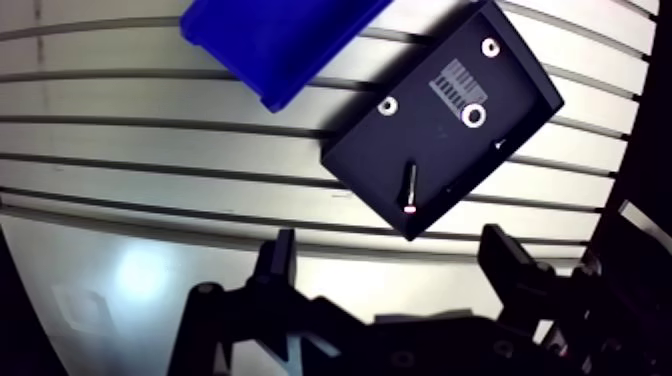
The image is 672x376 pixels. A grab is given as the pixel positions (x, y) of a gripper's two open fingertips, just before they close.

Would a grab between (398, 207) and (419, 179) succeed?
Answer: No

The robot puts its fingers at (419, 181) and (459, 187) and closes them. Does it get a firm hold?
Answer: No

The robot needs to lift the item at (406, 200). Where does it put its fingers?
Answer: [[391, 190], [425, 196]]

